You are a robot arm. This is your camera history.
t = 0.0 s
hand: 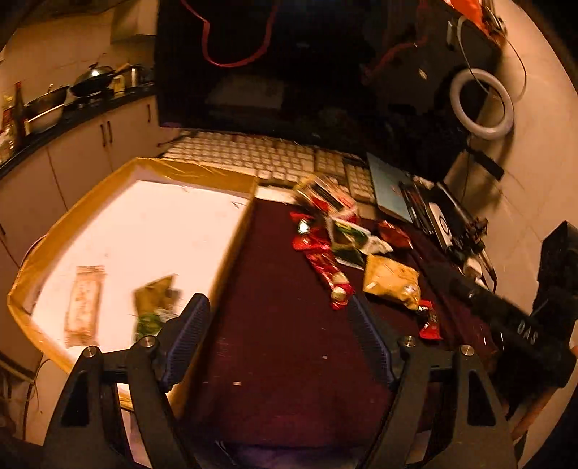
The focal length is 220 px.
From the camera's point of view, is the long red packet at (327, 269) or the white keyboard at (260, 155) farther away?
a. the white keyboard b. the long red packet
a.
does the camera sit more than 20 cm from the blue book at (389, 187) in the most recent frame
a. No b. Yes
b.
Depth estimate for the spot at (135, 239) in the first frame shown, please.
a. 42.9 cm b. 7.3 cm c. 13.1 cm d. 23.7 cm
d.
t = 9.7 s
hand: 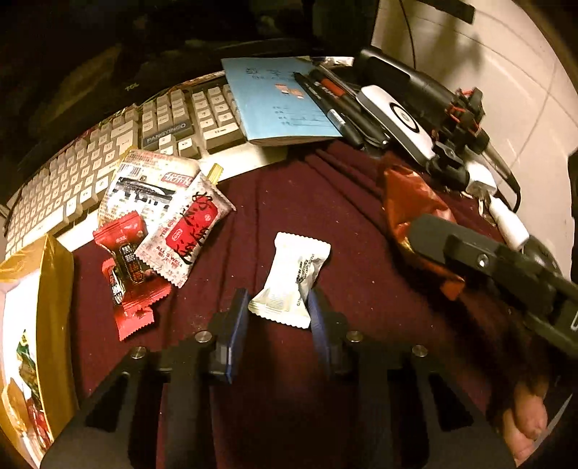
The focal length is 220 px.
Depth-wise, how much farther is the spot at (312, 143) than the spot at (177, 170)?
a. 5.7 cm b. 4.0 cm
b.
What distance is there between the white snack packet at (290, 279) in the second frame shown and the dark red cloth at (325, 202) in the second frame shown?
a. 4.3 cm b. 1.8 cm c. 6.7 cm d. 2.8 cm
c.
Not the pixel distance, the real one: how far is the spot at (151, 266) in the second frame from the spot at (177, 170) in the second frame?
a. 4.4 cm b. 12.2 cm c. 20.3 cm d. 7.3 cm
d.
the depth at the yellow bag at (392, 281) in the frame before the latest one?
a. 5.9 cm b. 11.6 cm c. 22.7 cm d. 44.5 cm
c.
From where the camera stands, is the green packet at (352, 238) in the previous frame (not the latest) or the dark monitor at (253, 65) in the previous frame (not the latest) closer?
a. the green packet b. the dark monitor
a.
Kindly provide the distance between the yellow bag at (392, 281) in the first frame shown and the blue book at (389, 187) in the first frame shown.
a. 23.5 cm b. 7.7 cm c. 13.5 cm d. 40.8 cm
a.
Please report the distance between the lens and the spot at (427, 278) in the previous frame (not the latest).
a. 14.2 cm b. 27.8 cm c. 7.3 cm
b.
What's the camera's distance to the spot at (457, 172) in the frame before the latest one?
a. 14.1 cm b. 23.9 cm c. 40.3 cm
c.
